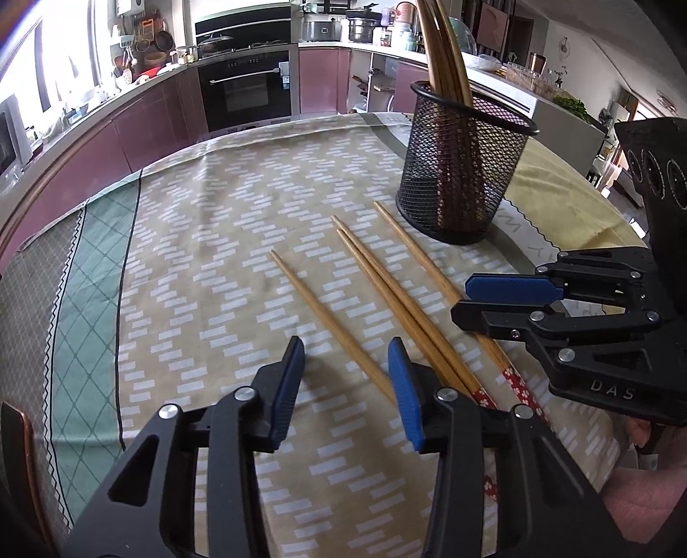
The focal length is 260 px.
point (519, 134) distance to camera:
4.3 inches
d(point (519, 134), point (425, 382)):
5.5 inches
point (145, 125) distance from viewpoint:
32.5 inches
